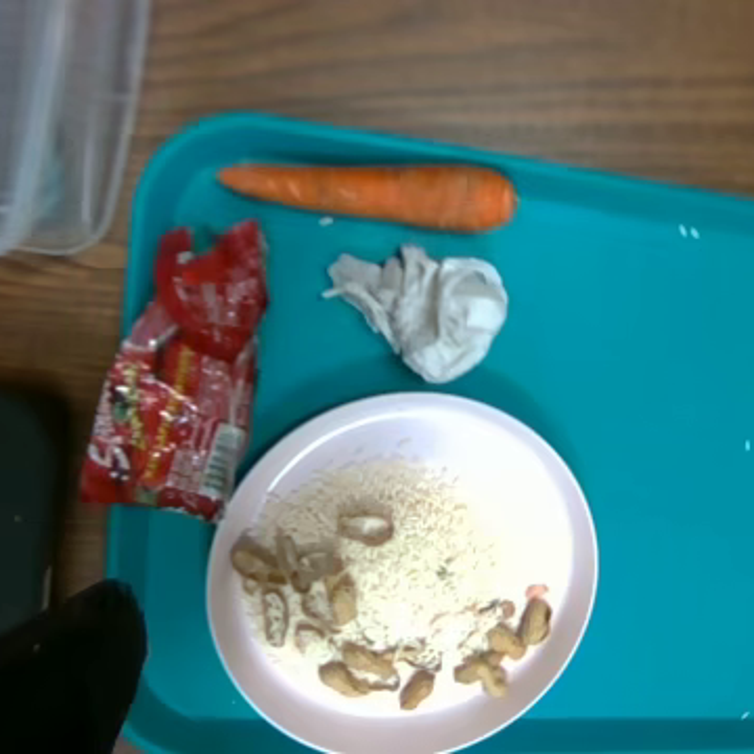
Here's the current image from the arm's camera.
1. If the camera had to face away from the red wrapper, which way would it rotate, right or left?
right
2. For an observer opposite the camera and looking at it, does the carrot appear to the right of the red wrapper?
no
